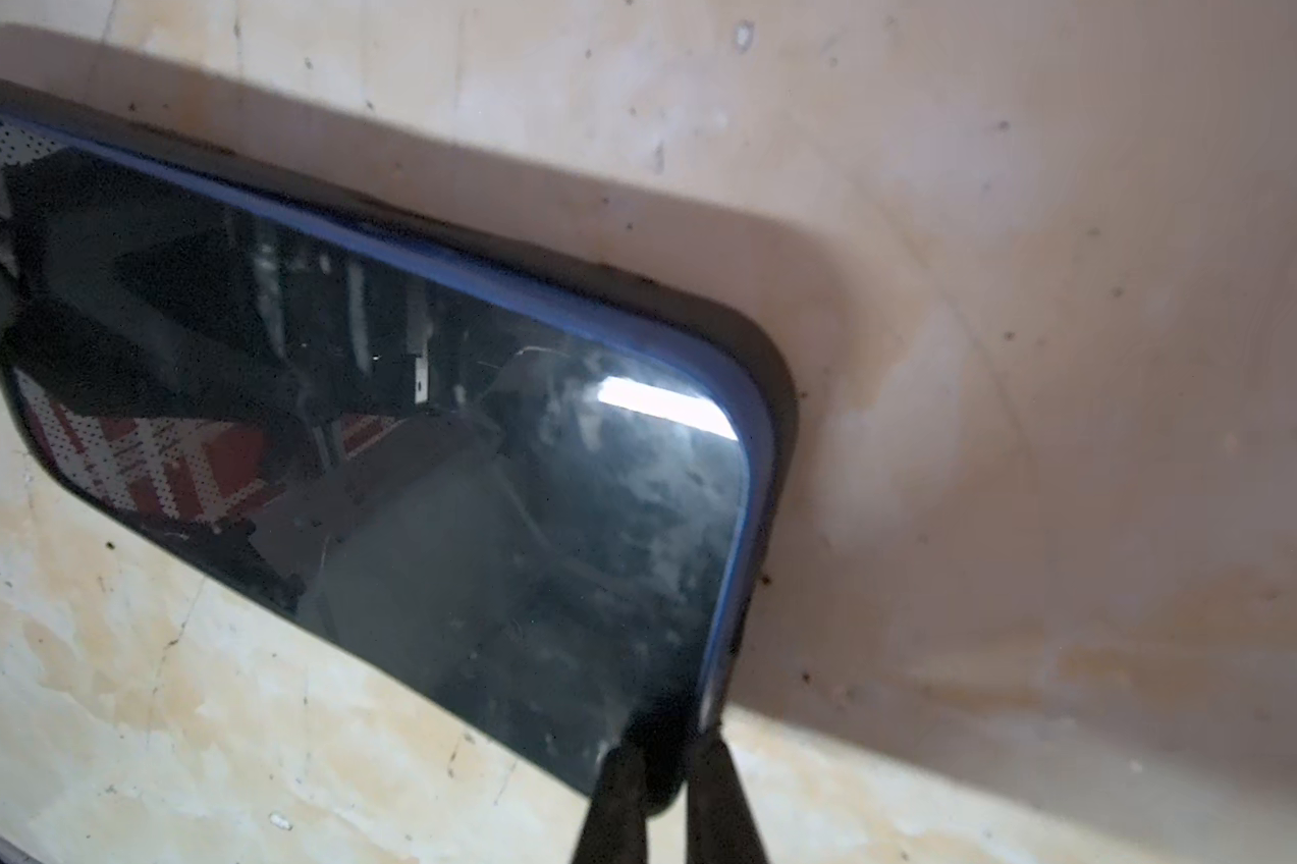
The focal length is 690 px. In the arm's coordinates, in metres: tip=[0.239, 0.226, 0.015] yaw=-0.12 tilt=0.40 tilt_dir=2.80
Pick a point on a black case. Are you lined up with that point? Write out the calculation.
Black case: pixel (776, 403)
Spot straight below the gripper: (695, 718)
Offset right in the picture ≈ 0.012 m
Offset up in the picture ≈ 0.054 m
Picture right, in the arm's axes = (cos(yaw), sin(yaw)) = (cos(-0.12), sin(-0.12)) = (0.993, -0.120)
Picture up, in the arm's axes = (-sin(yaw), cos(yaw)) = (0.120, 0.993)
Move = offset right × picture right + offset up × picture up = 0.012 × (0.993, -0.120) + 0.054 × (0.120, 0.993) = (0.018, 0.052) m
New position = tip + move = (0.239, 0.226) + (0.018, 0.052) = (0.257, 0.278) m
Distance to move = √(0.018² + 0.052²) = 0.055 m
Lined up (within 0.02 m)? 0.055 ≥ 0.02, so no
